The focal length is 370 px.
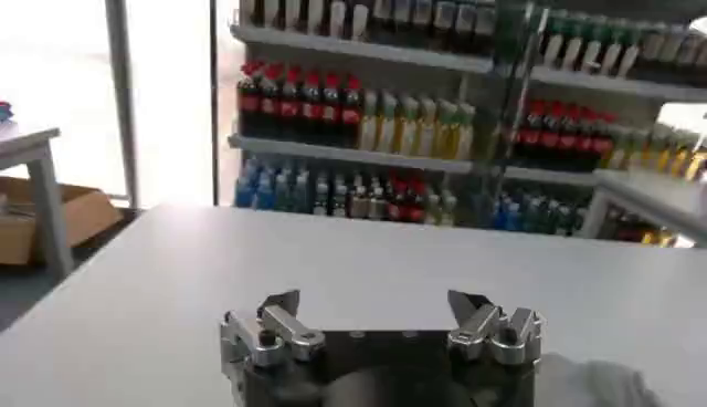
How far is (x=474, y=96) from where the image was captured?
160.1 cm

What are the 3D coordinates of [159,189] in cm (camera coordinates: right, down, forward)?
(-109.1, -10.3, 202.8)

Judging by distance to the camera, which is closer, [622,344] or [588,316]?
[622,344]

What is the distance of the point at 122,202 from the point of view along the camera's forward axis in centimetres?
201.6

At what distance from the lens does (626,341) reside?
400 mm

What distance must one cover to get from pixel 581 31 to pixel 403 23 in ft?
2.066

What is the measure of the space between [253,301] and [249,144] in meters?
0.983

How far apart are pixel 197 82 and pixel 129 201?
77.5cm

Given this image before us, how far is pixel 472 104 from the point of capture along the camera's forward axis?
1.445 metres

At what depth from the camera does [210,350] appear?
0.315 metres

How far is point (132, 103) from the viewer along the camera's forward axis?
1.826 meters

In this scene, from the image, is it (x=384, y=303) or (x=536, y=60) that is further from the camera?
(x=536, y=60)

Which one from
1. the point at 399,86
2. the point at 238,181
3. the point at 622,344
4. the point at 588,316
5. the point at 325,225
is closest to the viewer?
the point at 622,344

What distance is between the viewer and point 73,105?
1.844 metres

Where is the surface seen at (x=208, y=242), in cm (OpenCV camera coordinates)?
(-19.3, 4.6, 47.8)

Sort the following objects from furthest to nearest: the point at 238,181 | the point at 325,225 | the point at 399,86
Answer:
the point at 399,86 → the point at 238,181 → the point at 325,225

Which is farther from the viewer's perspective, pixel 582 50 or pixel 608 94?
pixel 608 94

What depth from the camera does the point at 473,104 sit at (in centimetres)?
143.6

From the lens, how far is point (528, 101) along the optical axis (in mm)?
1475

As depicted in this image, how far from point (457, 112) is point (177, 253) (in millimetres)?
1137

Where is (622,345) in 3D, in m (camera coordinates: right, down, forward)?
(0.289, 0.148, 0.390)

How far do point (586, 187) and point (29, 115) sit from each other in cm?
272.5

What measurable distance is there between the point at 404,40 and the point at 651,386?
1.200m
